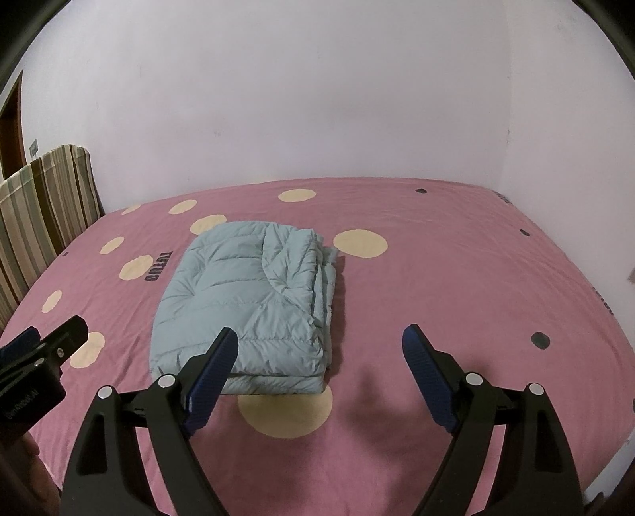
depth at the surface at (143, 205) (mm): 756
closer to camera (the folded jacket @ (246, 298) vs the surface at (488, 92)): folded jacket @ (246, 298)
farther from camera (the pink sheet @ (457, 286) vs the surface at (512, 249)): surface at (512, 249)
